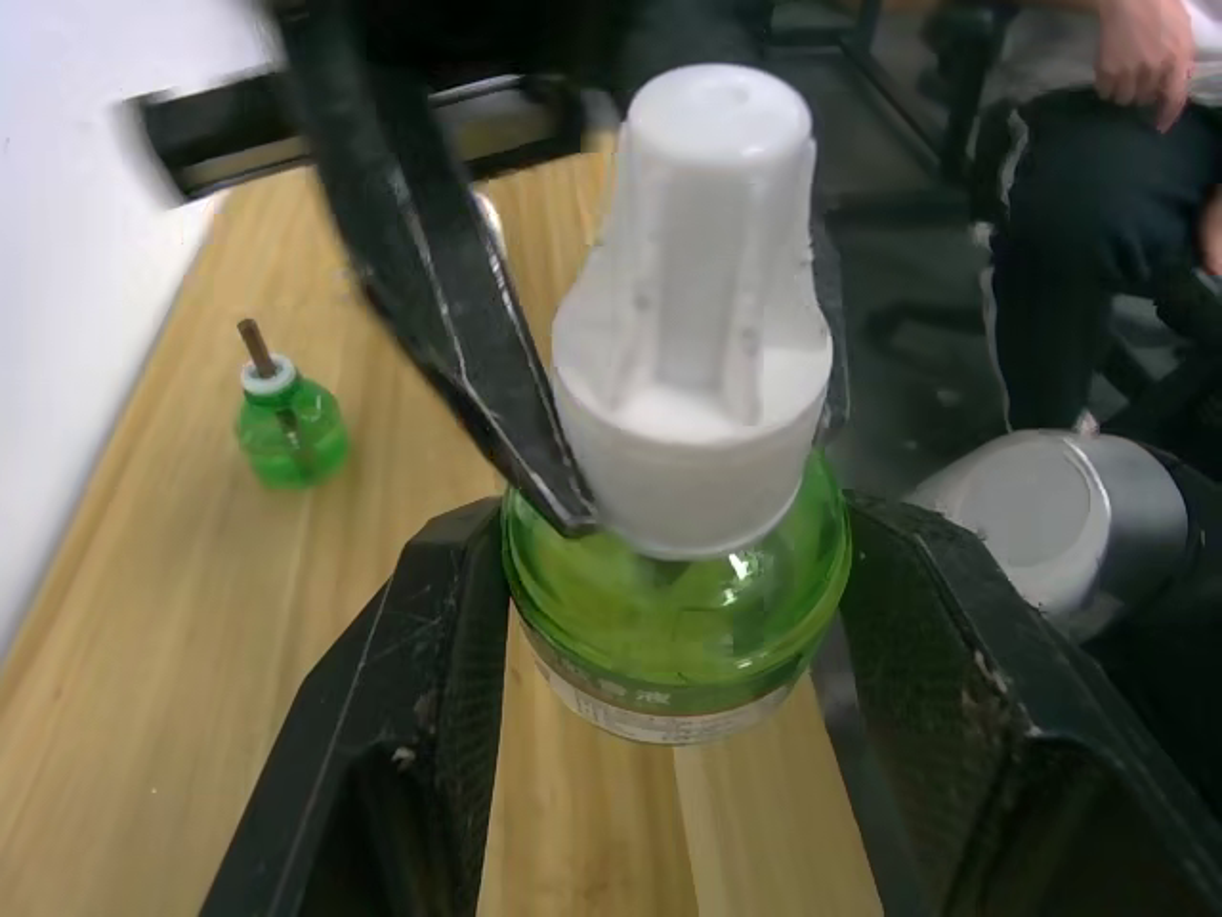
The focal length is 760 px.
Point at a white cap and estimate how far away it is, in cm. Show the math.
Pixel: (690, 333)
Edge pixels: (693, 67), (693, 556)
Size in the image = 556 − 67 = 489 px
Real size ≈ 4.1 cm
Depth = focal length × real size / size in the image = 760 × 4.1 / 489 = 6.4 cm
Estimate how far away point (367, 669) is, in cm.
6.3
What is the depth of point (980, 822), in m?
0.062
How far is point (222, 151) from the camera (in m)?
0.120
